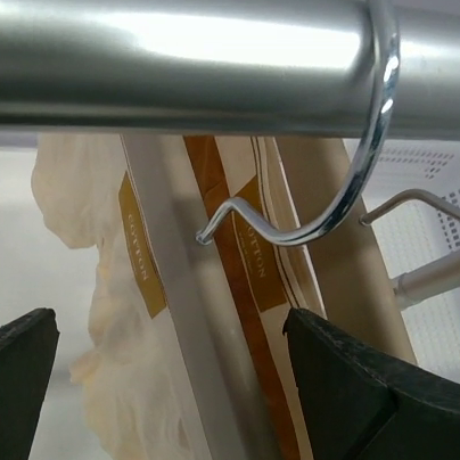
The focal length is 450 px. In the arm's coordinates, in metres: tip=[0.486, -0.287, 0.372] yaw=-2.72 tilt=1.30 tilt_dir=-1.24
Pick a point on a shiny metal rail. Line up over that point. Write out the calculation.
Shiny metal rail: pixel (243, 60)
Going straight down, the gripper lands at: (171, 315)
Offset right in the image ≈ -0.012 m (measured parallel to the ground, though from here the point appears right of the landing spot)
Offset up in the image ≈ 0.020 m
Image right, in the arm's axes = (cos(yaw), sin(yaw)) = (cos(-2.72), sin(-2.72)) = (-0.912, -0.409)
Image up, in the arm's axes = (-sin(yaw), cos(yaw)) = (0.409, -0.912)
Move = offset right × image right + offset up × image up = -0.012 × (-0.912, -0.409) + 0.020 × (0.409, -0.912) = (0.019, -0.013) m
Goal = tip + move = (0.486, -0.287) + (0.019, -0.013) = (0.505, -0.300) m
Distance to move = √(0.019² + (-0.013)²) = 0.023 m
Lined up to begin with (within 0.02 m)? 0.023 ≥ 0.02, so no
